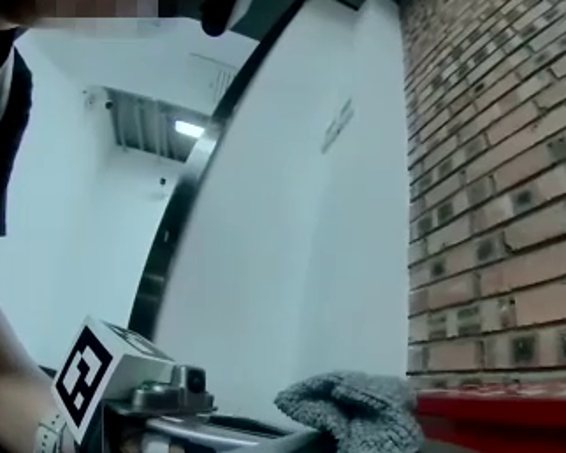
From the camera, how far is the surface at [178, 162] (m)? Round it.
It's about 3.96 m away.
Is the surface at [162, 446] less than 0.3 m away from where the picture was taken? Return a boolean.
true
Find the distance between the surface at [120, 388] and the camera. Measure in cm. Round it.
Depth: 14 cm.
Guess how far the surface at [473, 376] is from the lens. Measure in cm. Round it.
Maybe 29 cm.
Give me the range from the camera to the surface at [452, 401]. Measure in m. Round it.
Estimated at 0.14 m.
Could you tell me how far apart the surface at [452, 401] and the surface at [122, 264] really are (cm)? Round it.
I'd say 367 cm.
